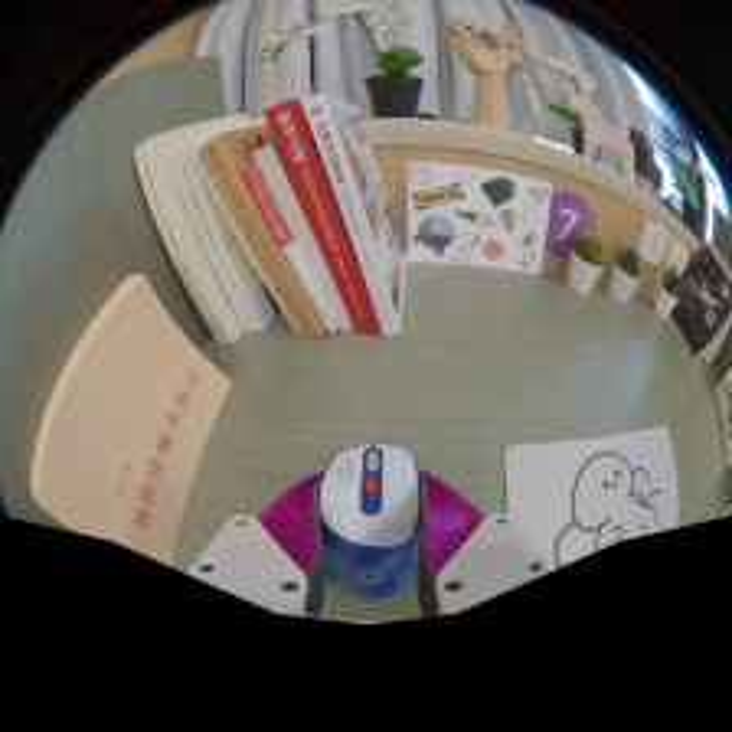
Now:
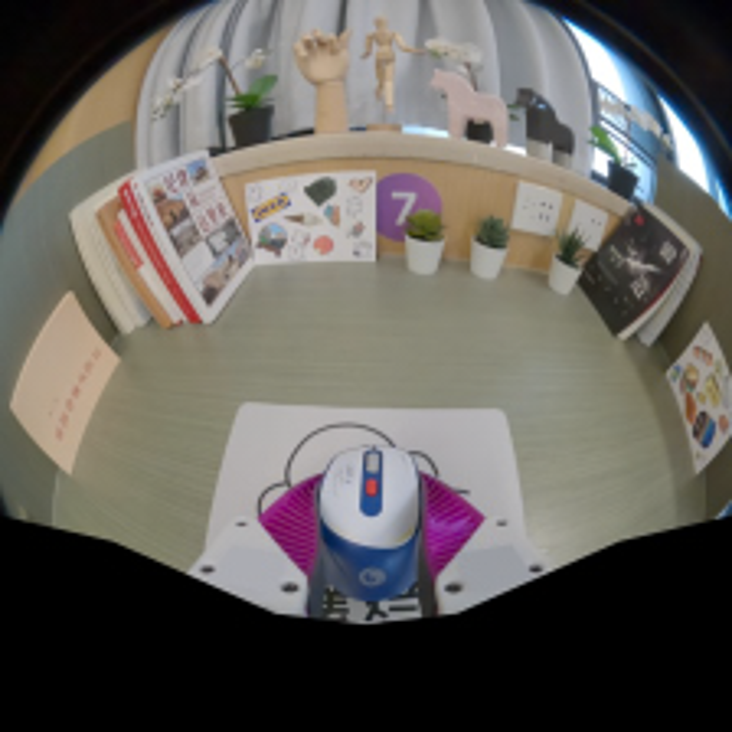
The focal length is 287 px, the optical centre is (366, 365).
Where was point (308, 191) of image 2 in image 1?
[485, 187]
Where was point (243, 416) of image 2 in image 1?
[510, 463]
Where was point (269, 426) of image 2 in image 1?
[543, 470]
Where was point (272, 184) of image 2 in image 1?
[445, 170]
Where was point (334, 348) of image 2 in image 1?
[561, 374]
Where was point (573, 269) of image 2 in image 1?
[672, 298]
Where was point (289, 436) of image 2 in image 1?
[564, 476]
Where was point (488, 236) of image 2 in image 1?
[632, 266]
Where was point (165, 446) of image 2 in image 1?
hidden
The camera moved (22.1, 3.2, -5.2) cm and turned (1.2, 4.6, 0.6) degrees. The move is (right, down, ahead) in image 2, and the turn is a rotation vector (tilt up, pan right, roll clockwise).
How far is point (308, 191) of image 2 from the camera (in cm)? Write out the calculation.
In image 1: (485, 187)
Lens distortion: too large to triangulate
Depth by eye ≈ 37.3 cm
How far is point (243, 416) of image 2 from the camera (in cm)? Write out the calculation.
In image 1: (510, 463)
Lens distortion: too large to triangulate
Depth by eye ≈ 25.9 cm
